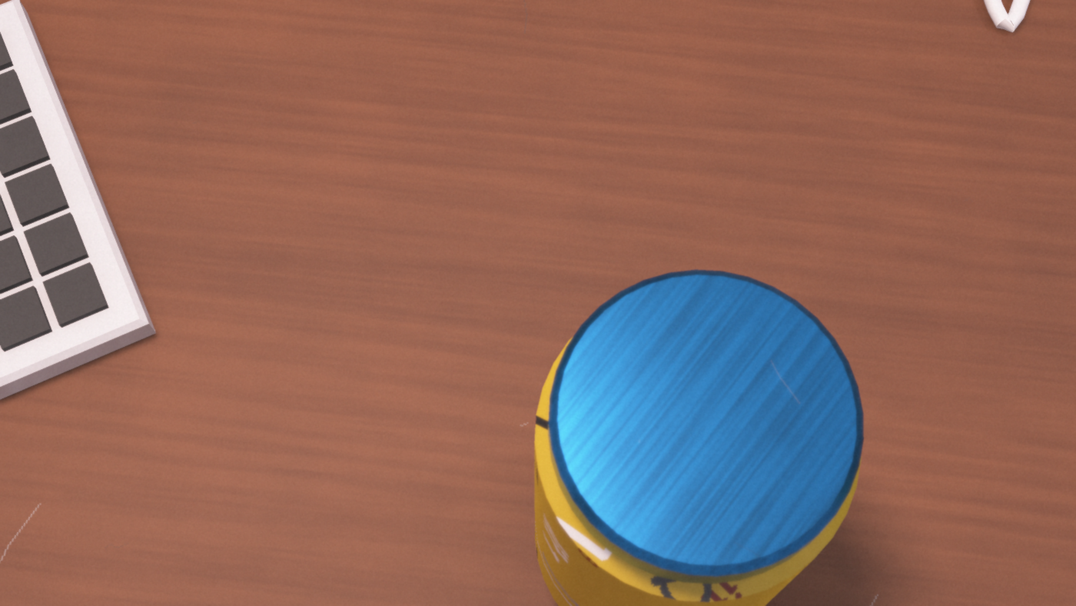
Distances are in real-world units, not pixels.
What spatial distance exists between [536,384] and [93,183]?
0.531ft

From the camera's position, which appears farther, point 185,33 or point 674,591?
point 185,33

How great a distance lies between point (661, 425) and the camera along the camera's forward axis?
1.111ft

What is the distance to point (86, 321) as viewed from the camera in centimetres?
49.0

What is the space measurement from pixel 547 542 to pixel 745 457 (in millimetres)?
84

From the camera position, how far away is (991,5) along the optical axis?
0.538 metres

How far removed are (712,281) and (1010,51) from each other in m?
0.241

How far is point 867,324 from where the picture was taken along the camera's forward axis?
1.656 feet

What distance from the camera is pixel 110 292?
0.493 m

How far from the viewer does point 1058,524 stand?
48.4 centimetres

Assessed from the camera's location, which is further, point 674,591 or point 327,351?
point 327,351

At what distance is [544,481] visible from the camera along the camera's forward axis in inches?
13.95

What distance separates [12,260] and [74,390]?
0.046 meters

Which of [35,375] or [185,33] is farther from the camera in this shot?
[185,33]

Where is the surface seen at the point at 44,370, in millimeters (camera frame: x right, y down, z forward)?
(-157, 21, 489)

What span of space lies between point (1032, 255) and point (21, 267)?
1.087 ft

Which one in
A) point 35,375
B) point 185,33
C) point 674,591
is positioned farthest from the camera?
point 185,33

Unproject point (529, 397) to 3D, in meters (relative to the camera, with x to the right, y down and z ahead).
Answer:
(-0.003, 0.031, 0.497)

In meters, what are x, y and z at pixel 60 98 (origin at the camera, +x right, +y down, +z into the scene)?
(-0.163, -0.070, 0.524)

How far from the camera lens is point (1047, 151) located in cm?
52.5

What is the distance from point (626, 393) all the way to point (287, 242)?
0.205 m

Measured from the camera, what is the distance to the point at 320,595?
0.476 meters

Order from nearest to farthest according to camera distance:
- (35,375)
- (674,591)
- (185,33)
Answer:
(674,591), (35,375), (185,33)
